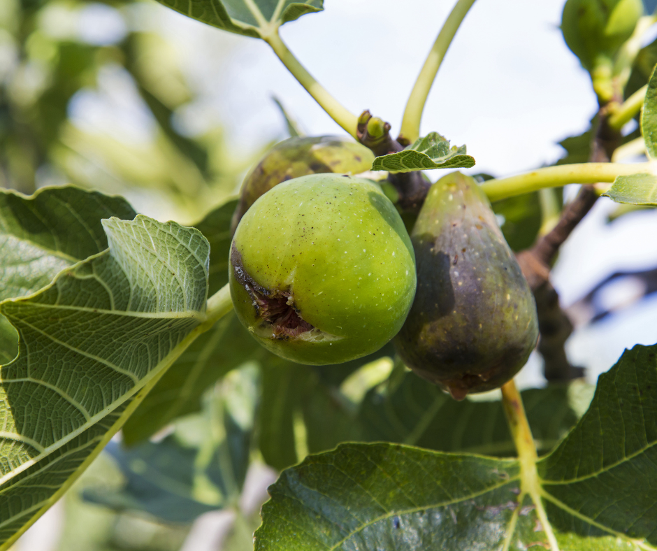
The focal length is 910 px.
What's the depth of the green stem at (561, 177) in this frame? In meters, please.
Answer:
Looks like 0.259 m.
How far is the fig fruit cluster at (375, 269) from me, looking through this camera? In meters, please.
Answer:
Its depth is about 0.219 m.
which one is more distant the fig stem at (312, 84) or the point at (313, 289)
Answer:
The fig stem at (312, 84) is further.
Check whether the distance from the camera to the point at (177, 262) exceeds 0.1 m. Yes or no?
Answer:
yes
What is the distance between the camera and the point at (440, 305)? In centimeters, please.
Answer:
24.2 cm.
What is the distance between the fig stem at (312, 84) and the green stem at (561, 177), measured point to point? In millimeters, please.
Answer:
About 78 mm apart.
